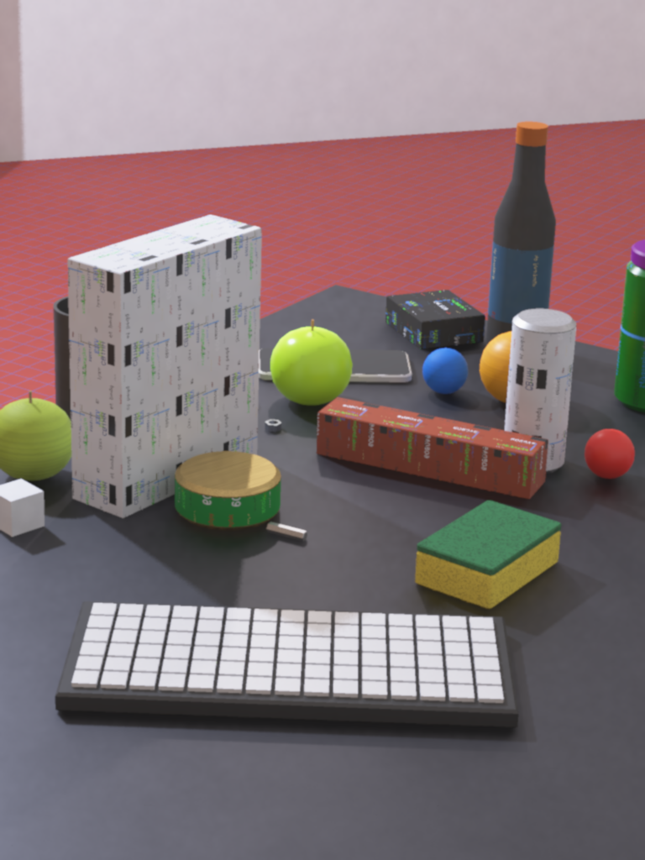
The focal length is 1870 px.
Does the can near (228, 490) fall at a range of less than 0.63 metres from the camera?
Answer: No.
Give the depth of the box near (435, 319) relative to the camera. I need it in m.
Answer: 1.87
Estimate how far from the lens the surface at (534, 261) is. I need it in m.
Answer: 1.81
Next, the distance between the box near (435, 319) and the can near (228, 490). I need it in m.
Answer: 0.48
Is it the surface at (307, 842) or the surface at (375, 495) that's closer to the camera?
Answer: surface at (307, 842)
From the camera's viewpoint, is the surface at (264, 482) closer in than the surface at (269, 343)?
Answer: Yes.
